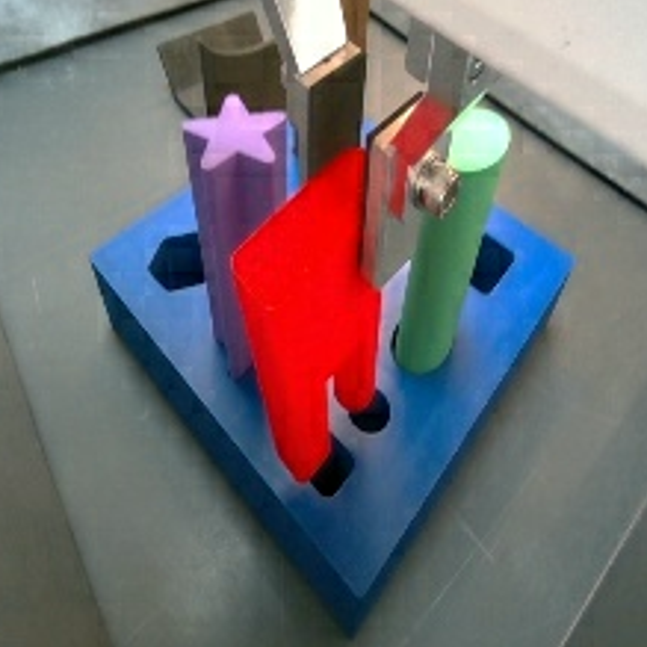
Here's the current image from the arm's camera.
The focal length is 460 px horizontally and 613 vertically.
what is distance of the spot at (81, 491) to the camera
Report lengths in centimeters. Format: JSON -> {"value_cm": 26.5}
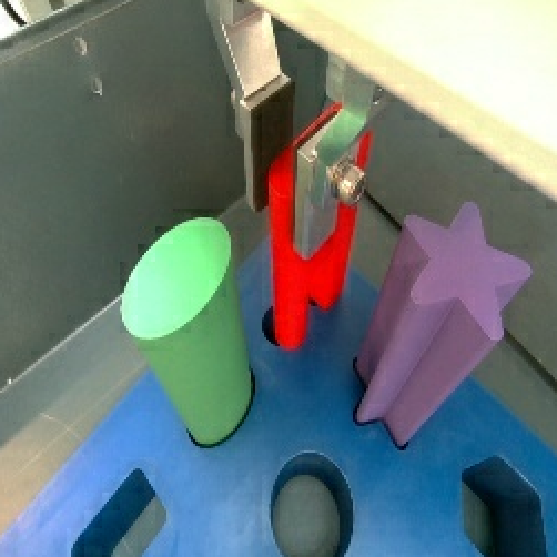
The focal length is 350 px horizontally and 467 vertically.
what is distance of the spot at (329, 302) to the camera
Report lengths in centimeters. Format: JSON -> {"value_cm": 21.1}
